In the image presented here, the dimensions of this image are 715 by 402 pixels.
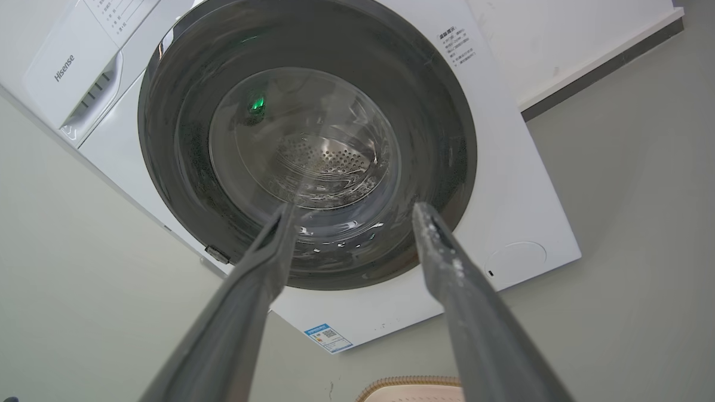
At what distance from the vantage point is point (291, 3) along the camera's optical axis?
0.303m

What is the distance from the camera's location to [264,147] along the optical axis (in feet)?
1.607

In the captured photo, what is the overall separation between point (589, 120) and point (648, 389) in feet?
2.368

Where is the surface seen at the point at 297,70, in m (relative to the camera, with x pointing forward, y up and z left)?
(0.382, 0.173, 0.079)

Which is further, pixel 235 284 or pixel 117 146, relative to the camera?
pixel 117 146

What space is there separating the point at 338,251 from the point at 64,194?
121.5 centimetres

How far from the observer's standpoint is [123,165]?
47.7 cm

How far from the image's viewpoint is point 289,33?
0.331m

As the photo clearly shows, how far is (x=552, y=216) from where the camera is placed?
0.514 m

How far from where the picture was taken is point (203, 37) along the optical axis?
0.350m

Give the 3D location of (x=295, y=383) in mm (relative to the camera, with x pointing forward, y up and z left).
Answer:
(829, -517, 175)

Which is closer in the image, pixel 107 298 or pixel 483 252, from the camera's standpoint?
pixel 483 252

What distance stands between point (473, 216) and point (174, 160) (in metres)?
0.497

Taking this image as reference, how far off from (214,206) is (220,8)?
0.301 m

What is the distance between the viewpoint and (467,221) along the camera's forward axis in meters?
0.519

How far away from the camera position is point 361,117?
447 mm

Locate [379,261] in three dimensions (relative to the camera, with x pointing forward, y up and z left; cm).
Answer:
(52.4, -10.6, -3.7)

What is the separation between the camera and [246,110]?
440 mm

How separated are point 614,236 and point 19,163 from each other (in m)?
1.836

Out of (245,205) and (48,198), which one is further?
(48,198)

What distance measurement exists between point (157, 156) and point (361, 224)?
34.5 cm

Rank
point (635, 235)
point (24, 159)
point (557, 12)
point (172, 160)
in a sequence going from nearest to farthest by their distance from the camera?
1. point (172, 160)
2. point (635, 235)
3. point (557, 12)
4. point (24, 159)

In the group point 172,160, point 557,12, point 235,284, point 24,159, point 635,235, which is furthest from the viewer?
point 24,159
